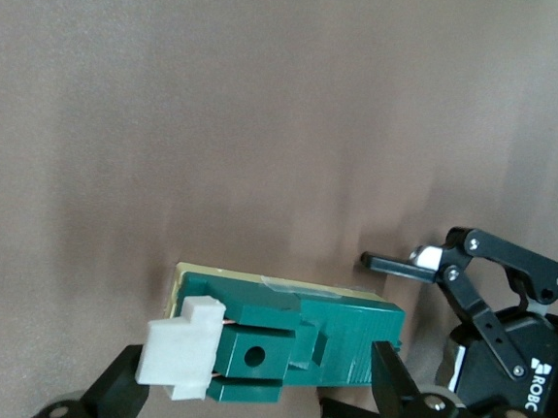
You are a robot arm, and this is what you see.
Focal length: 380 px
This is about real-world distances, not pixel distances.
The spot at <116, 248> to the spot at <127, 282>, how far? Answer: I'd say 0.6in.
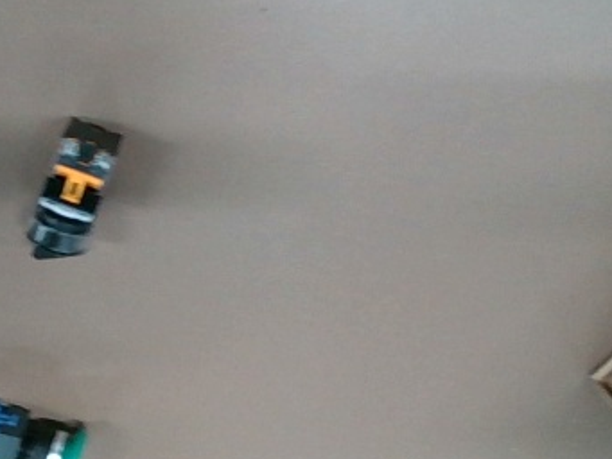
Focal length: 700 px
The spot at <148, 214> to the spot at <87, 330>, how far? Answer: I'd say 3.4in.
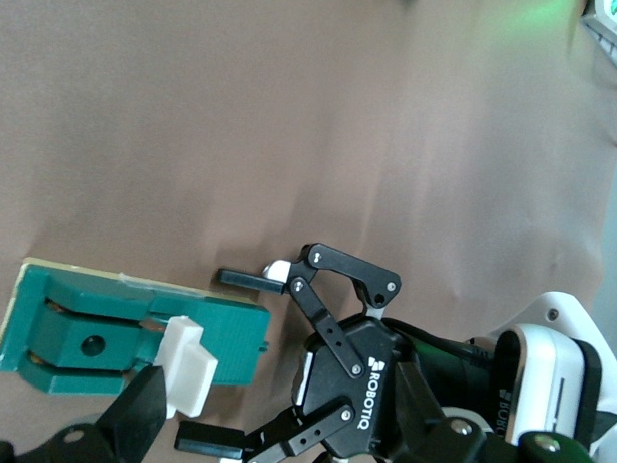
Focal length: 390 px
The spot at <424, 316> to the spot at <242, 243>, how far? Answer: I'd say 7.6in.
